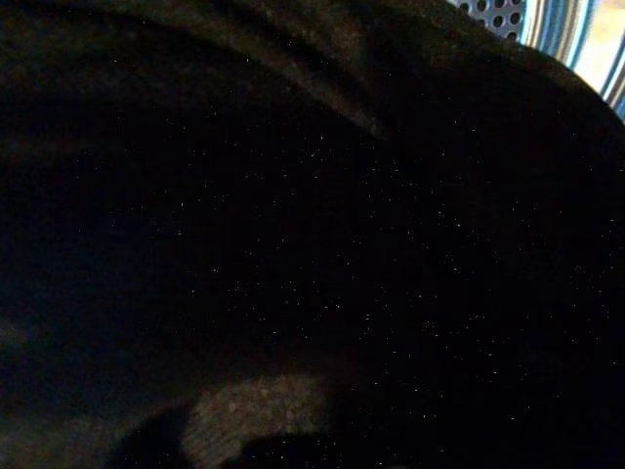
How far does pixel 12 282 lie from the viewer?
63mm

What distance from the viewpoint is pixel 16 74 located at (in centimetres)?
6.9

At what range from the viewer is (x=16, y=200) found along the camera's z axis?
6.5cm

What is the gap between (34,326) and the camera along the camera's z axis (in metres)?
0.062

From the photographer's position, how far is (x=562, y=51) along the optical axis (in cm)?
33.6

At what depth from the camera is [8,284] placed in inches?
2.48
